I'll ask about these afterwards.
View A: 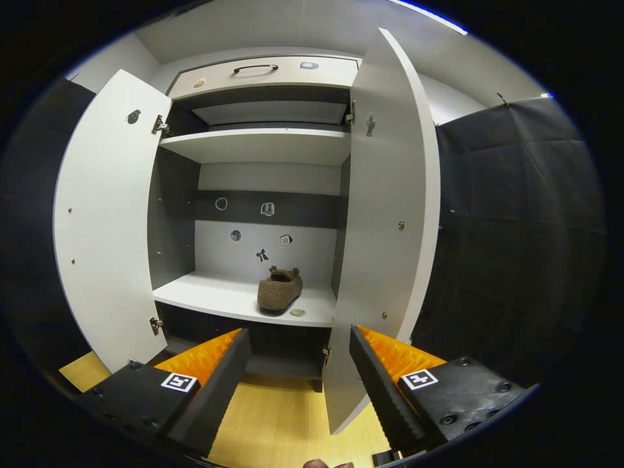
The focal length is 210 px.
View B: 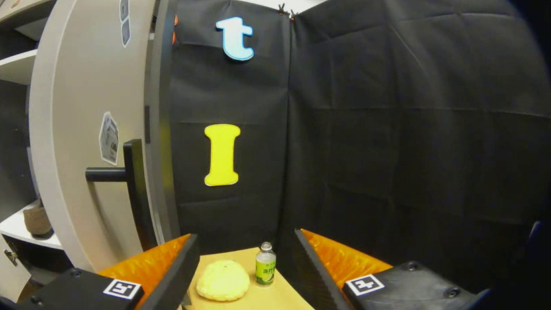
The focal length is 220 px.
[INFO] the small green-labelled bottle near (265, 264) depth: 614 millimeters.
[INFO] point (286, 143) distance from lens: 1171 millimeters.
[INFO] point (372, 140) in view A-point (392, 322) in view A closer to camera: Point (392, 322) in view A.
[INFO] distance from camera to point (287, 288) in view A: 466 millimeters.
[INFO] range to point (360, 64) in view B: 741 millimeters.
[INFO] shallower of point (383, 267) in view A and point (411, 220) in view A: Point (411, 220) in view A.
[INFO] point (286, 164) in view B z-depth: 1176 millimeters.
